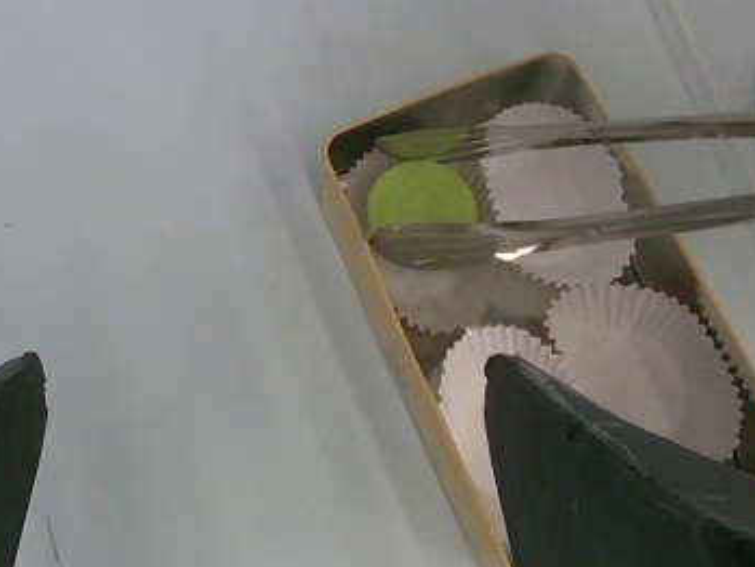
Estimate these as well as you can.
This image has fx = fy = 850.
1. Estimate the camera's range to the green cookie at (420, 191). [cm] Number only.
35.8
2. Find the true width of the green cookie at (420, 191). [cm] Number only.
2.7
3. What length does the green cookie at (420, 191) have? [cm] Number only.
4.4
